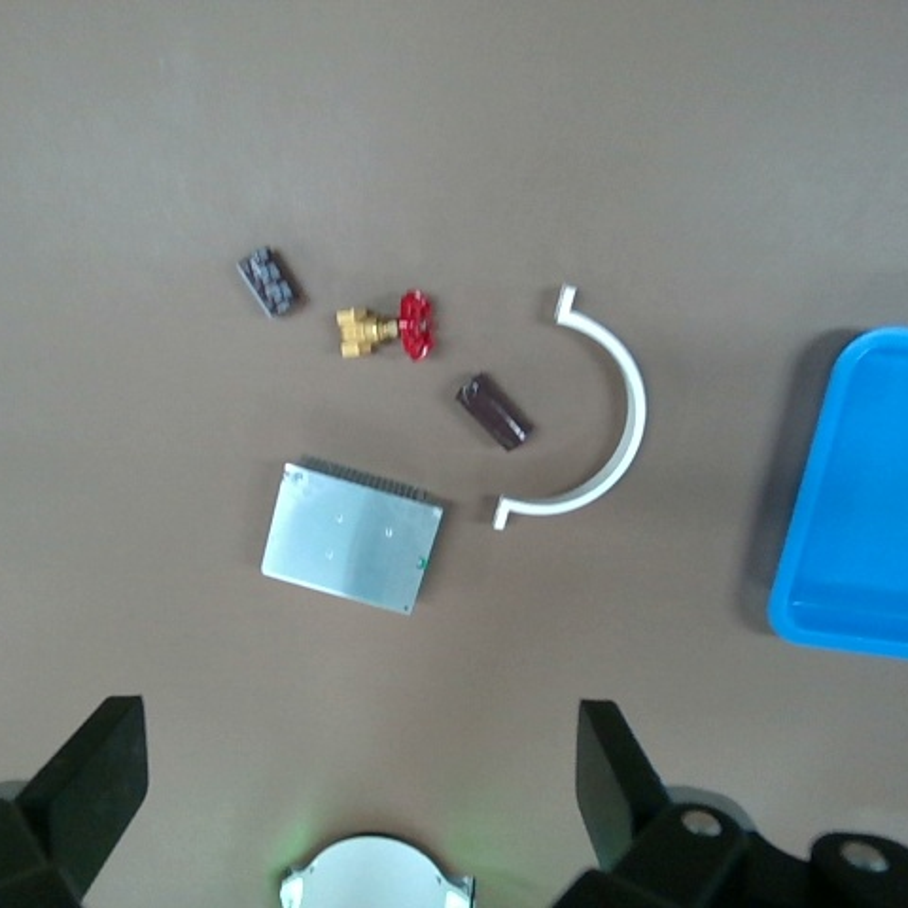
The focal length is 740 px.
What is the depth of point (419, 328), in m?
0.544
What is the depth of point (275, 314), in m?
0.564
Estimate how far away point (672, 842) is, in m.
0.100
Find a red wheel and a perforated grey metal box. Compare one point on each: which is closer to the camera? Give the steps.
Red wheel: pixel (415, 322), depth ≈ 54.0 cm
Perforated grey metal box: pixel (352, 534), depth ≈ 59.5 cm
Compare the depths: 54.0 < 59.5
Answer: red wheel
